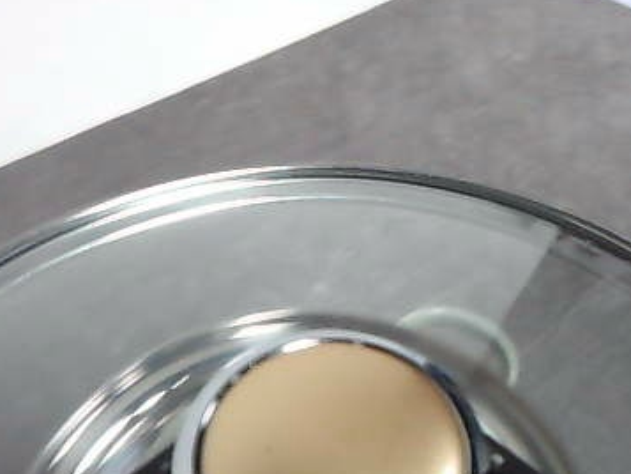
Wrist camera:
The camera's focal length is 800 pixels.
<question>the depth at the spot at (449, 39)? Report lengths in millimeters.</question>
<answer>902</answer>
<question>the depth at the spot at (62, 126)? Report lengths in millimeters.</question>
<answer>735</answer>
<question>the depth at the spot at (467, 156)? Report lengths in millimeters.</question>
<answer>743</answer>
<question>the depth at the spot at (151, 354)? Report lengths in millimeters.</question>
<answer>218</answer>
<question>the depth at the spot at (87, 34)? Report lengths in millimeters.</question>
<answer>702</answer>
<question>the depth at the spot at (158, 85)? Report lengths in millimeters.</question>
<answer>788</answer>
